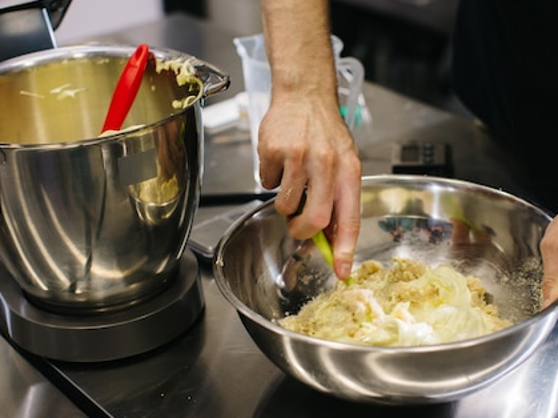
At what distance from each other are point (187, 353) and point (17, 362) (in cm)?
21

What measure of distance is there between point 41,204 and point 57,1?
0.44 m

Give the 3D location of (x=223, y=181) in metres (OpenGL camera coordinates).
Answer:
(-0.09, 0.05, -1.45)

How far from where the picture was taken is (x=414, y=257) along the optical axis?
1.15 metres

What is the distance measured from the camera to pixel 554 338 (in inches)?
41.8

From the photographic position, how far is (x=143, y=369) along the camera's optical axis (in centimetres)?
105

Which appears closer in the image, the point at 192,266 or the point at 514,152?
the point at 192,266

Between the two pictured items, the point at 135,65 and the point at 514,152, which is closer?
the point at 135,65

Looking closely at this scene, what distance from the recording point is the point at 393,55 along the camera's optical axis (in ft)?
11.9

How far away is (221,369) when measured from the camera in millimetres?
1040

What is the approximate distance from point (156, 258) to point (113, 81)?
28 centimetres

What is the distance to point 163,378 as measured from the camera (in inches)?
40.7

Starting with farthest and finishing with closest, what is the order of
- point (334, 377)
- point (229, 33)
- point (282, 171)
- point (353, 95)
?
point (229, 33), point (353, 95), point (282, 171), point (334, 377)

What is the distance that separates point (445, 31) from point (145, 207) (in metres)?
2.51

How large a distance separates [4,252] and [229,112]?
0.70m

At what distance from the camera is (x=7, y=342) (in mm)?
1126

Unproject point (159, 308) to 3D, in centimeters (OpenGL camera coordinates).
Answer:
(-15, -12, -107)

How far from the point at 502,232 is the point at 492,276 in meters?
0.06

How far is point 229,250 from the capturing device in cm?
105

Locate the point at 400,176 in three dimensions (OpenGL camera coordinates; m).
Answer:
(0.16, 0.04, -1.15)

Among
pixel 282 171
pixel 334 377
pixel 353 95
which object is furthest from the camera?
pixel 353 95

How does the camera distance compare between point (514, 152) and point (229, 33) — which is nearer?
point (514, 152)

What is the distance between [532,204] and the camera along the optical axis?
105cm
